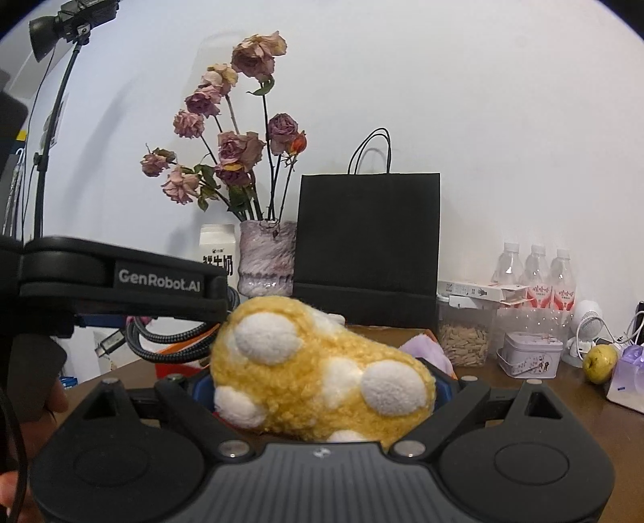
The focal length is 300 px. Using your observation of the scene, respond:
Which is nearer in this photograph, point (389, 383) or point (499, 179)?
point (389, 383)

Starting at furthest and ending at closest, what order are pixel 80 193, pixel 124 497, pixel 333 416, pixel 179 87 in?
pixel 80 193 > pixel 179 87 > pixel 333 416 > pixel 124 497

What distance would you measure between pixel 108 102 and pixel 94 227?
22.10 inches

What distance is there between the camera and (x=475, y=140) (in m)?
0.50

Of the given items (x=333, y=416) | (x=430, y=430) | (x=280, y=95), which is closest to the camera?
(x=430, y=430)

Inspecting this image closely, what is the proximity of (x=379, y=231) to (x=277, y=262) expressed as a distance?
0.19 meters

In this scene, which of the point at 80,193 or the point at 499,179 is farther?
the point at 80,193

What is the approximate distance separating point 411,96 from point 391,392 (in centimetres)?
64.9

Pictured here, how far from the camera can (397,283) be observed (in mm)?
481

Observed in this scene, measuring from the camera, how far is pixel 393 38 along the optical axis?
0.50 meters

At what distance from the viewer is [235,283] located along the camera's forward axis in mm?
561

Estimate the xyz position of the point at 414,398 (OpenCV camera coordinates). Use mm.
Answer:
(27, 32, 83)

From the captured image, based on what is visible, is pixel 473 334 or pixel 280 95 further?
pixel 280 95

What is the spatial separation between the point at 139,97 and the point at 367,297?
1072mm

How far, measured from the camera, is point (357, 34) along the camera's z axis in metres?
0.53

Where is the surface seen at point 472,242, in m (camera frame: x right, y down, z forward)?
(0.294, -0.094, 0.535)

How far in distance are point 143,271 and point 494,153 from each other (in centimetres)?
63.3

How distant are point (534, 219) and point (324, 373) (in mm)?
605

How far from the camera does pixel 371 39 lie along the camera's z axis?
52.0 centimetres

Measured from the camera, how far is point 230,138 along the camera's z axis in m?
0.43

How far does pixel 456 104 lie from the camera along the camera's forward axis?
0.50 m

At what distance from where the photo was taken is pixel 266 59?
0.33m

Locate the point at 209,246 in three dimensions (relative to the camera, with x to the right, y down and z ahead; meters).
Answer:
(-0.214, -0.084, 0.532)
